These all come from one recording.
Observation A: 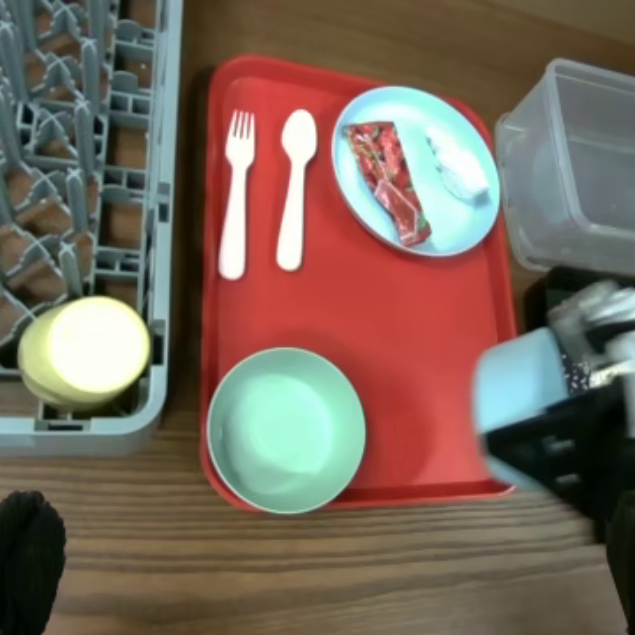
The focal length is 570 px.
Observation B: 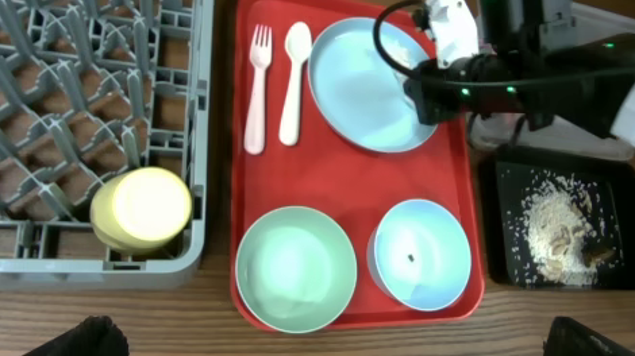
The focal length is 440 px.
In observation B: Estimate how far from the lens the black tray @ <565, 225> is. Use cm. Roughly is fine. about 61cm
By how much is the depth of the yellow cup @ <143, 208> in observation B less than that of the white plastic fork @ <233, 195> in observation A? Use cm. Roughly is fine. 17cm
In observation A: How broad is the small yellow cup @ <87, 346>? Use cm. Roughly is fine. about 8cm
